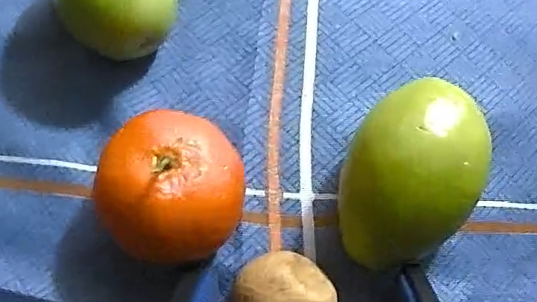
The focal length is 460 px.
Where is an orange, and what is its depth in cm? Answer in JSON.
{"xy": [169, 186], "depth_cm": 10.0}
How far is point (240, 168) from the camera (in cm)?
11.5
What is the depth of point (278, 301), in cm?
10.5
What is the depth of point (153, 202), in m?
0.10
